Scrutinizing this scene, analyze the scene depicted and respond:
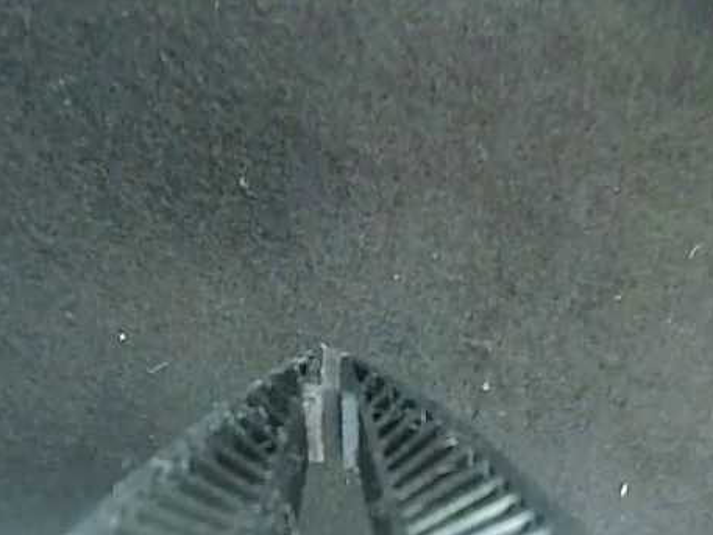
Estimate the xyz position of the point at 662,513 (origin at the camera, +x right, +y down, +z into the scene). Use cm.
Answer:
(7.2, 5.8, 16.8)

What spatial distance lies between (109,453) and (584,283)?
112mm

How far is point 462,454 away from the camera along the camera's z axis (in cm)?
9.9

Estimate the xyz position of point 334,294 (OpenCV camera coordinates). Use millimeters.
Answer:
(-5, 6, 154)

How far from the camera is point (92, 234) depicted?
151mm

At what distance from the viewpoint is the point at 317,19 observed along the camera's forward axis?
0.142 metres

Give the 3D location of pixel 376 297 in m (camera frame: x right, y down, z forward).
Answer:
(0.004, 0.006, 0.155)

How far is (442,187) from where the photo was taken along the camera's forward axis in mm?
150

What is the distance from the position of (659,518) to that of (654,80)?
0.101 metres

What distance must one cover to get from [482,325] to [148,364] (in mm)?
74

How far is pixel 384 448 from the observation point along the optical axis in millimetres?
102

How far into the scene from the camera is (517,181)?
0.492 ft

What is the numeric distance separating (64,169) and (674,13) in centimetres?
13.0

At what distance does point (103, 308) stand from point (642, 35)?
127 mm

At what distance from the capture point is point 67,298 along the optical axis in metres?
0.154

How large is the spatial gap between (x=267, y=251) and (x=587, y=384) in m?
0.078

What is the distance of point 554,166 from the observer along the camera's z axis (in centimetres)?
15.0

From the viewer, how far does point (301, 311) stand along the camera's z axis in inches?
6.10
